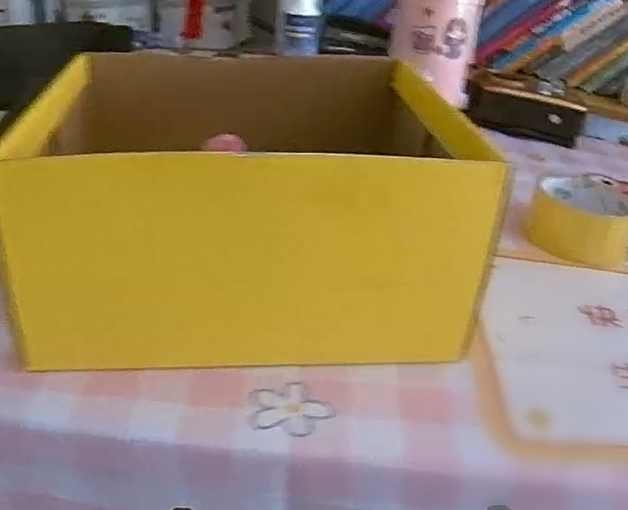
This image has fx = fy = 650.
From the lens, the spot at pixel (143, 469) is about 11.5 in away.
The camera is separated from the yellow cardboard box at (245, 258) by 11.7 in.
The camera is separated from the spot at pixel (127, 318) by 12.0 in.
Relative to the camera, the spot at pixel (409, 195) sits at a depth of 11.5 in.
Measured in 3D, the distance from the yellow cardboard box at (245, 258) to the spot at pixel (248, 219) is 0.8 in.
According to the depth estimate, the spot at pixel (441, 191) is 11.5 in from the camera.
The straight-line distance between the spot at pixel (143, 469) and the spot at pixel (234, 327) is 3.2 in.
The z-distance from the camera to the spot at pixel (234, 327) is 12.5 in.
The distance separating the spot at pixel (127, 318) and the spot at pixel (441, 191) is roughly 6.3 in.
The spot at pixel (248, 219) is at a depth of 11.3 in.
